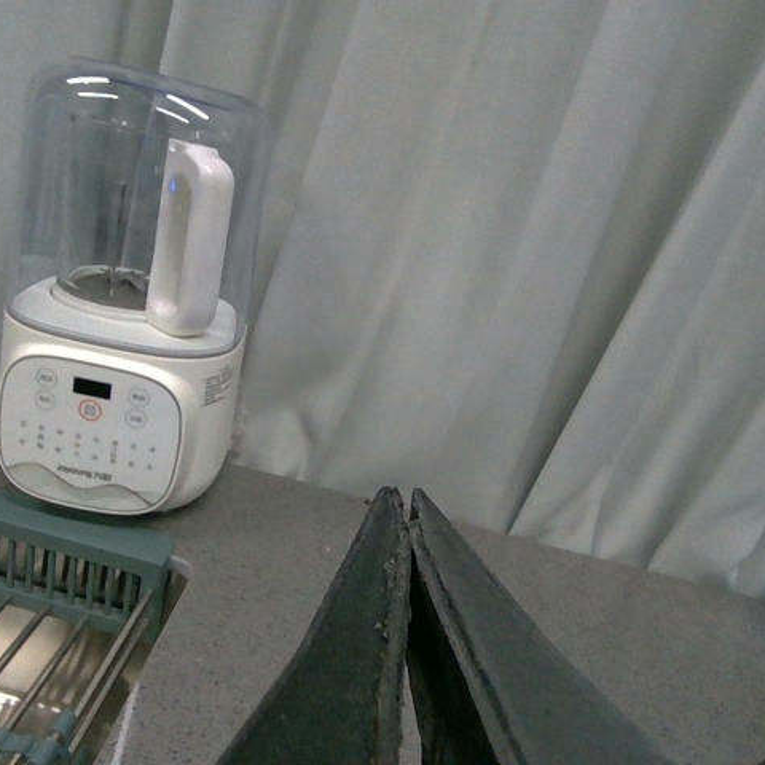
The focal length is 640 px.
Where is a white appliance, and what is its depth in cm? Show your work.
Pixel: (123, 335)
Edge pixels: (20, 278), (246, 305)
Size in the image = sqrt((246 - 20)^2 + (305 - 278)^2) = 228 px
True size: about 19.6 cm
Depth = focal length * true size / size in the image = 640 * 19.6 / 228 = 55.0 cm
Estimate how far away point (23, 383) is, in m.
0.499
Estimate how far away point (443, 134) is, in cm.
59.4
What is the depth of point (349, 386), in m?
0.698
